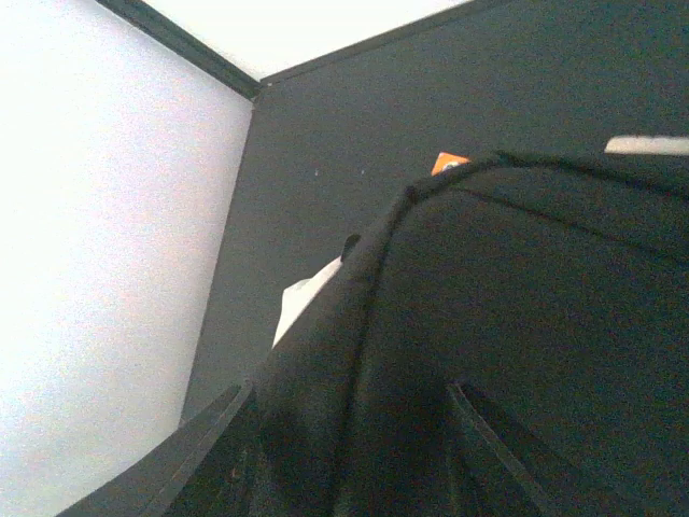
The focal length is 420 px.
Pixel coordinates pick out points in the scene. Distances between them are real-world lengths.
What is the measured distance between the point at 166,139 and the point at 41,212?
8.88 inches

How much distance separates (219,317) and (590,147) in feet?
1.813

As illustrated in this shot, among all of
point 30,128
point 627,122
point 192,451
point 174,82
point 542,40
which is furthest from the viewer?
point 174,82

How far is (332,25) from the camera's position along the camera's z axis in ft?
2.009

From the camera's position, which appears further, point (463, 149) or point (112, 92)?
point (112, 92)

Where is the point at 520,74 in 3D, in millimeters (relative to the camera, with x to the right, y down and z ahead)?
(188, -192, 435)

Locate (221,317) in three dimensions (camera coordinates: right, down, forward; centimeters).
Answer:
(-19.0, 9.1, 67.3)

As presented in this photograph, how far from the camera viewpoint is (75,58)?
1.979 ft

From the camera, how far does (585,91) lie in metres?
0.388

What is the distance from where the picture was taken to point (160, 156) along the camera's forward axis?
2.314 ft

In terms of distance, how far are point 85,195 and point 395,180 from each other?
46.1 centimetres

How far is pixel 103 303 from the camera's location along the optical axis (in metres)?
0.649

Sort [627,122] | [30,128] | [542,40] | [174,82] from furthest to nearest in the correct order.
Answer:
[174,82], [30,128], [542,40], [627,122]

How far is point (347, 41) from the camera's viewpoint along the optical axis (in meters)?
0.639

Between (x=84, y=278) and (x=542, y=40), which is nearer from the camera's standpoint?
(x=542, y=40)

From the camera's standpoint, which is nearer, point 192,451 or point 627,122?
point 192,451

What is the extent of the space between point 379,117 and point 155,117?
1.278 feet

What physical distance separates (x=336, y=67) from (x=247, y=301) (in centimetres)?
37.9

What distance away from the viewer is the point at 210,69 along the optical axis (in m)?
0.745

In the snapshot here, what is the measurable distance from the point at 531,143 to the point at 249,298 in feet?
1.419

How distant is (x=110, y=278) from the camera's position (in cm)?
65.6

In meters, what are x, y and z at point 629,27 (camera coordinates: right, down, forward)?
(0.262, -0.210, 0.377)

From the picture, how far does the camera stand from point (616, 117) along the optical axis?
36.5 cm
